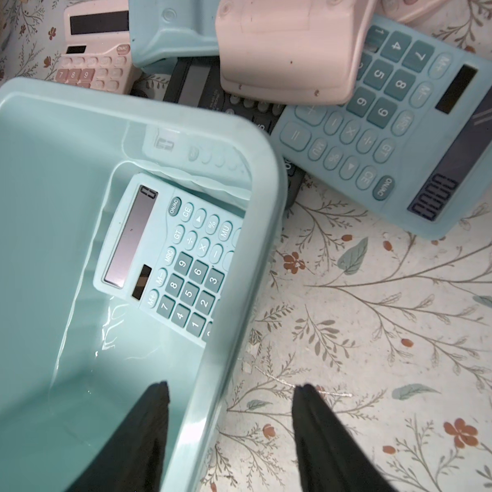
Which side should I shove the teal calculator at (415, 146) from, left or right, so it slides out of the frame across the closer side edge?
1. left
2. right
1
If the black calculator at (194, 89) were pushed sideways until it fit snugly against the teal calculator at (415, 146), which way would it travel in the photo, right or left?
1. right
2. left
1
